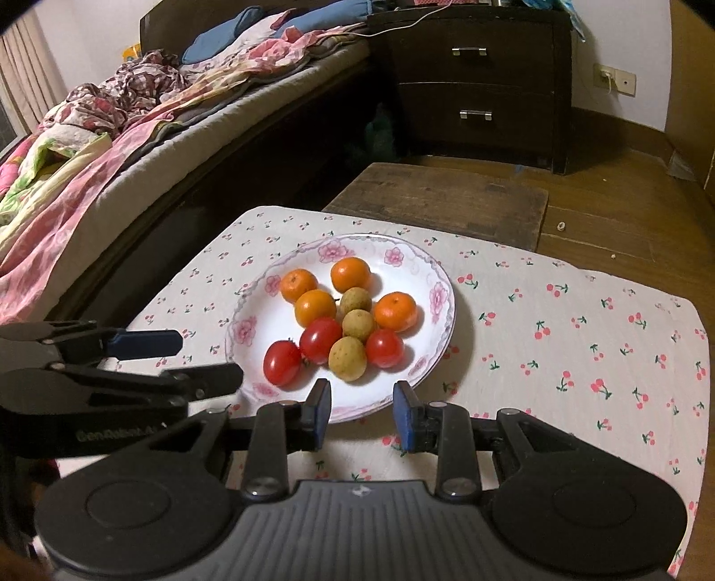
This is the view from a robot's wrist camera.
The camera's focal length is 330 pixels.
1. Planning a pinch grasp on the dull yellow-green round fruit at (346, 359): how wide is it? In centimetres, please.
Around 2.9 centimetres across.
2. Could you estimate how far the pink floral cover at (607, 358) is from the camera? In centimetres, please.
20.7 centimetres, roughly.
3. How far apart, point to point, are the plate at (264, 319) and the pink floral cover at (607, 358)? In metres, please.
Around 0.295 metres, point to point.
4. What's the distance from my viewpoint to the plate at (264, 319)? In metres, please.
I'd say 0.295 metres.
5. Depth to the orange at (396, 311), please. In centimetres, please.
It's roughly 24.9 centimetres from the lens.
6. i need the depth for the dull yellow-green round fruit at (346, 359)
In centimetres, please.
Somewhere near 23.1 centimetres.
